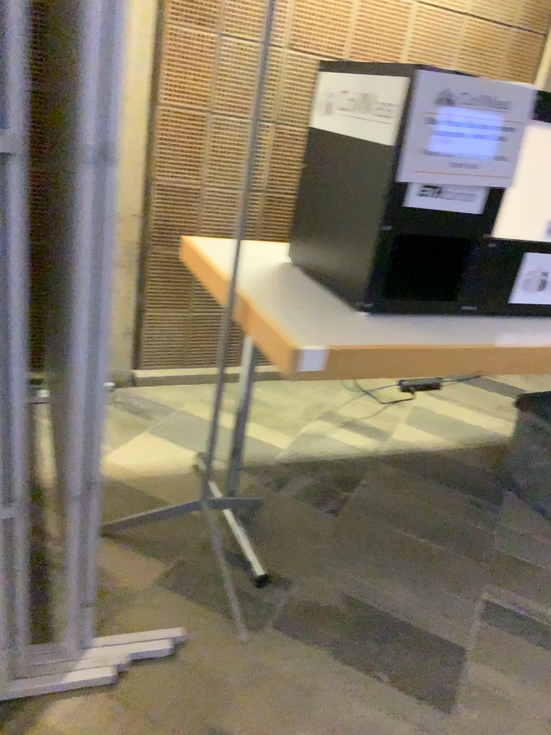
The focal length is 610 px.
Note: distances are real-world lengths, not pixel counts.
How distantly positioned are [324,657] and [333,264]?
0.91 metres

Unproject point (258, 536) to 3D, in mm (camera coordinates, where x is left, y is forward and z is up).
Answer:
(47, 1770, -513)

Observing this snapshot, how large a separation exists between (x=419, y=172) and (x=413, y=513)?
1.15 metres

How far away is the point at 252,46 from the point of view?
2150 millimetres

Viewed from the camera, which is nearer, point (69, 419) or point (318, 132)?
point (69, 419)

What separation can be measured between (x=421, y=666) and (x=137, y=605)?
683 mm

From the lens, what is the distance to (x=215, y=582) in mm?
1563

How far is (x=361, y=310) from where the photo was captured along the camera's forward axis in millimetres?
1420

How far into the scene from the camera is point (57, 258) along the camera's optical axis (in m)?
1.79

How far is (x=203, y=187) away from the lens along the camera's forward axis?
7.59 ft

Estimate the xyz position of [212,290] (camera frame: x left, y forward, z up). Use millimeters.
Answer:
(149, 1468, 167)

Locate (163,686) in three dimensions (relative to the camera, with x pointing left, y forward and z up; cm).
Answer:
(23, 128, -68)

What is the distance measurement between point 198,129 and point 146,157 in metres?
0.22

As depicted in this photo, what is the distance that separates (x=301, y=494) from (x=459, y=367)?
2.81 ft

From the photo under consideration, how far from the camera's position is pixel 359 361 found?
1227 millimetres

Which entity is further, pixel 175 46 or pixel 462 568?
pixel 175 46

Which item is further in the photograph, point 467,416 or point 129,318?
point 467,416

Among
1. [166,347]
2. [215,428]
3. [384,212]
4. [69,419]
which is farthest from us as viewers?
[166,347]

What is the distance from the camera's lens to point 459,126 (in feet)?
4.19

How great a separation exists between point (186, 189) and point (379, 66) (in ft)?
3.81

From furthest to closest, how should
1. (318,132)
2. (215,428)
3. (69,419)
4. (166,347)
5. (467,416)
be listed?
(467,416)
(166,347)
(215,428)
(318,132)
(69,419)

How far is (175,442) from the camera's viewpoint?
213 cm

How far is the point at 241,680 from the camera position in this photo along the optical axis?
132 centimetres
